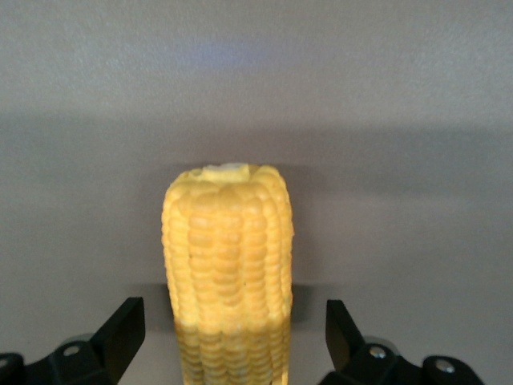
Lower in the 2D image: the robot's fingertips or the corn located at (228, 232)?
the robot's fingertips
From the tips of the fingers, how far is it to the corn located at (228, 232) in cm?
8.2
